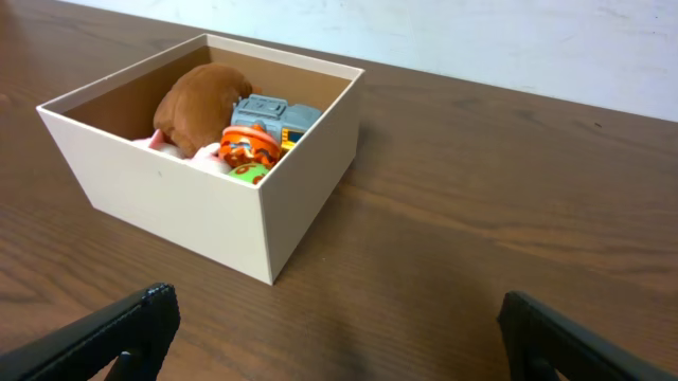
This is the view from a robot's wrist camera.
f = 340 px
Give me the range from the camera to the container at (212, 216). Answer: 233 millimeters from the camera.
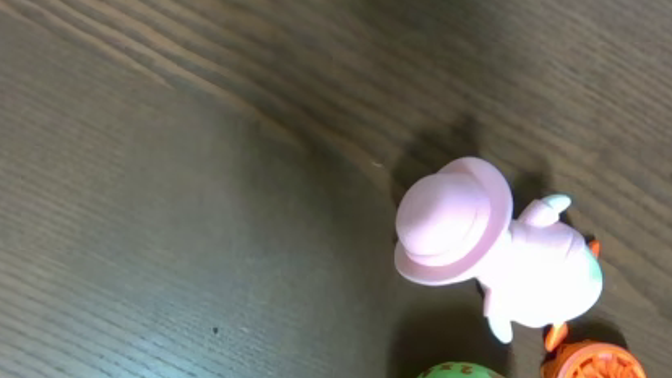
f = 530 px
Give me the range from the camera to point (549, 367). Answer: 279 millimeters from the camera.
